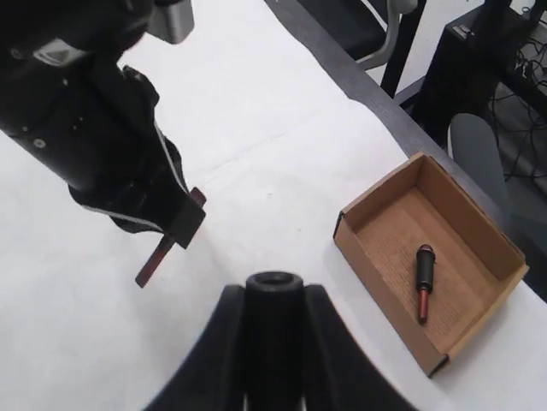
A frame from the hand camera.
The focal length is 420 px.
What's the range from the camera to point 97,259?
Around 0.376 m
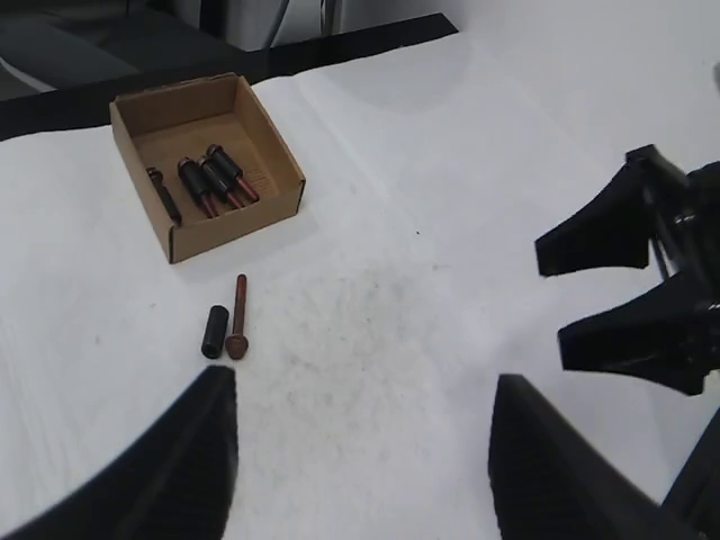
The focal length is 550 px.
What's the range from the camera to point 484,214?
Around 0.623 m
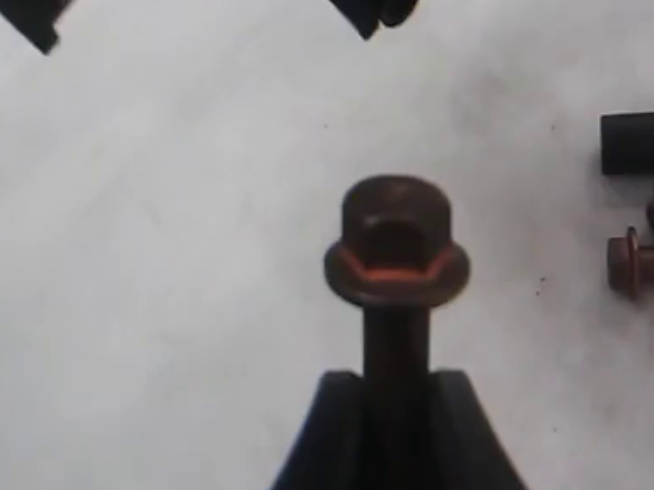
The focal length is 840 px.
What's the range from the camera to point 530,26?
Around 0.304 m
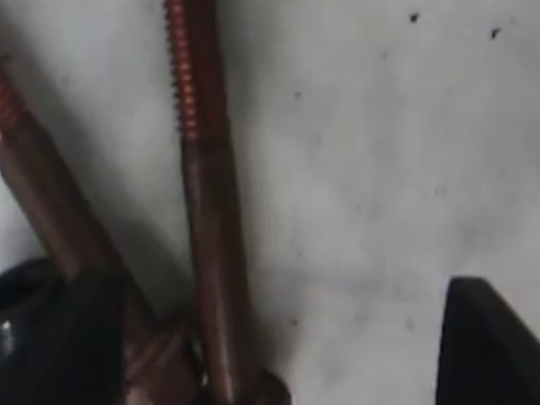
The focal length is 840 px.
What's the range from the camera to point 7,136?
Around 0.139 m
